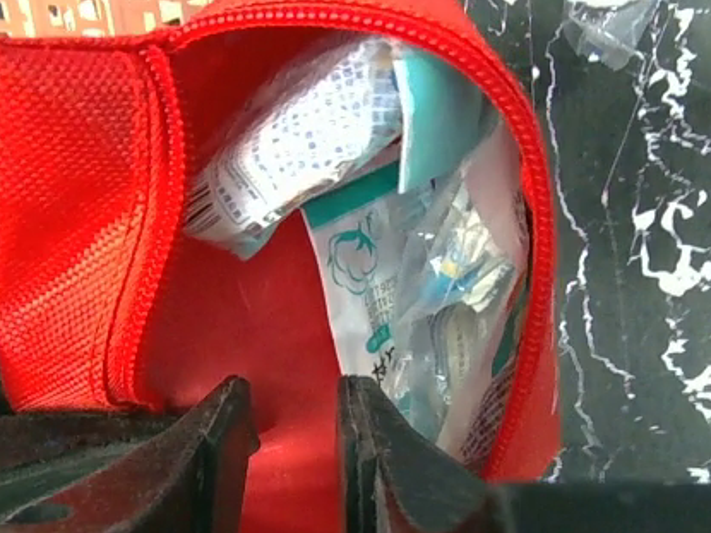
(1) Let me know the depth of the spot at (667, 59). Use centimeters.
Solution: ~28.5 centimeters.
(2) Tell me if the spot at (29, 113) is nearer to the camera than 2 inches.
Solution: No.
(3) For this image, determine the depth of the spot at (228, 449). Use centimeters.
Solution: ~11.5 centimeters.
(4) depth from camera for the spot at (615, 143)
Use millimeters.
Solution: ~303 millimeters.
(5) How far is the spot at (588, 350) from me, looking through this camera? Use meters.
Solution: ~0.329 meters.
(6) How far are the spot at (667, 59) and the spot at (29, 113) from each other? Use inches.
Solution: ~10.2 inches.
